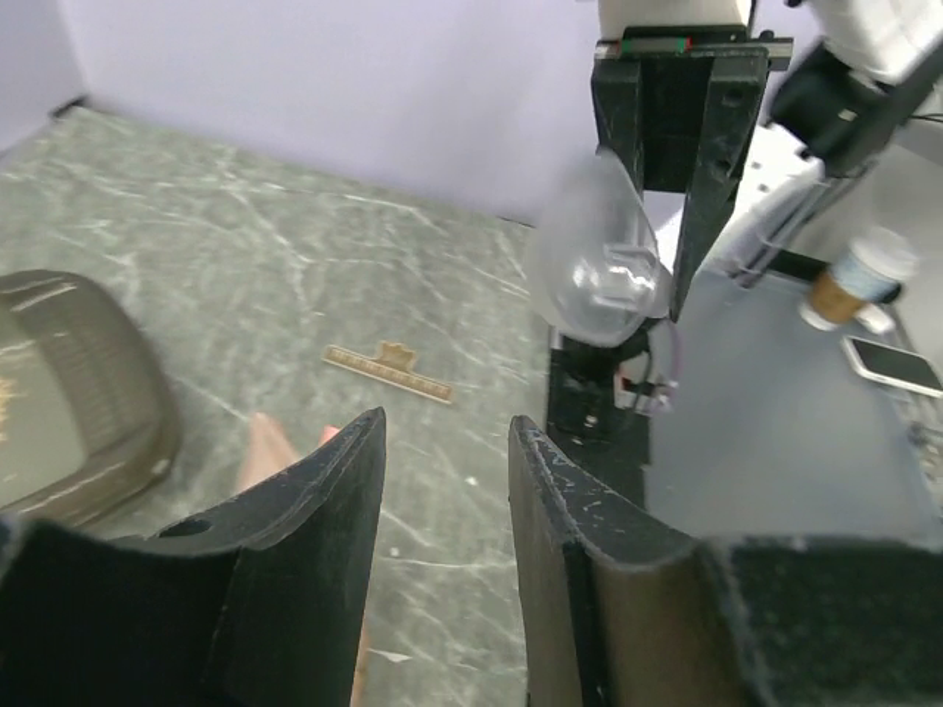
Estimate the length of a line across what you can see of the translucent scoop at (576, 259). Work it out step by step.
True size ≈ 5.6 cm
Edge pixels: (527, 279), (651, 231)
Size in pixels = √((651 - 527)² + (279 - 231)²) = 133 px
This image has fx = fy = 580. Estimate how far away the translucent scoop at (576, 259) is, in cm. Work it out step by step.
Depth = focal length · true size / size in pixels = 580 · 5.6 / 133 = 24.4 cm
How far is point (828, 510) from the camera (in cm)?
66.2
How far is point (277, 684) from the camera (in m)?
0.075
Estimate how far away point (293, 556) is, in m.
0.074
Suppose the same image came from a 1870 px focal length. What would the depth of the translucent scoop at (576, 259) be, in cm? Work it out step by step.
Depth = focal length · true size / size in pixels = 1870 · 5.6 / 133 = 78.7 cm
